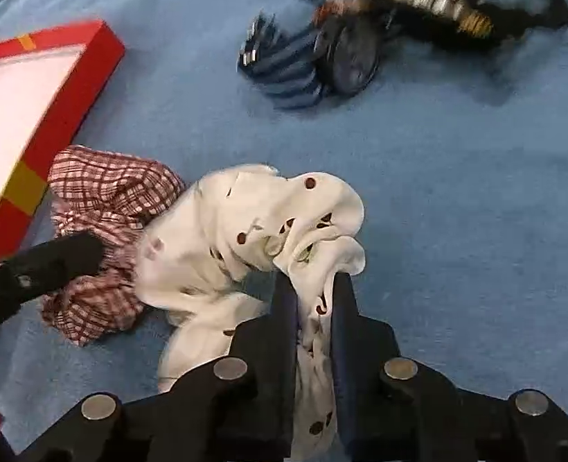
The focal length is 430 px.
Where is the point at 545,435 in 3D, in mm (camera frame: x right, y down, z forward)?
(43, 37, 57)

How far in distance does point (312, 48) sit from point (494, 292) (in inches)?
4.89

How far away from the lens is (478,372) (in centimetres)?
12.4

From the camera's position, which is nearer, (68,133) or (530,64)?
(530,64)

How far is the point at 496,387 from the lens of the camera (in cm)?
12.0

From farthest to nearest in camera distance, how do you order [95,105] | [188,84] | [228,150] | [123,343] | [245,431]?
[95,105] > [188,84] > [228,150] > [123,343] > [245,431]

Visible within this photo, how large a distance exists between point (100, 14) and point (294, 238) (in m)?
0.31

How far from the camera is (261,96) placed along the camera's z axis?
0.20 m

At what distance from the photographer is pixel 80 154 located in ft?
0.57

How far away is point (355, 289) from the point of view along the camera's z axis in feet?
0.50

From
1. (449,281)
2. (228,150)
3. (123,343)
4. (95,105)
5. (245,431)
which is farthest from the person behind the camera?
(95,105)

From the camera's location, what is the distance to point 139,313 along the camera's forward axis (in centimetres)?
17.9

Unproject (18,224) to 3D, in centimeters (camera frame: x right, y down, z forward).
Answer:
(-16.3, 0.1, 22.6)

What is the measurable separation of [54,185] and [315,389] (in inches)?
5.58

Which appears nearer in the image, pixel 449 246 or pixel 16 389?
pixel 449 246

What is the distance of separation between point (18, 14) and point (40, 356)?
46.0 cm

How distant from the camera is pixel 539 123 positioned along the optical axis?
14.7 centimetres

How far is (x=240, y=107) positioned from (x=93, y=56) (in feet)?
0.41

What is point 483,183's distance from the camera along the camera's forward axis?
0.15m

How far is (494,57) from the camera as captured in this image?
164 millimetres

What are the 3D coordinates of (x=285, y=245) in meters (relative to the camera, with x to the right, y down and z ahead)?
(0.000, 0.004, 0.112)

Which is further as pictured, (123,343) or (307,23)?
(307,23)

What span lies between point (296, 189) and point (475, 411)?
0.07m
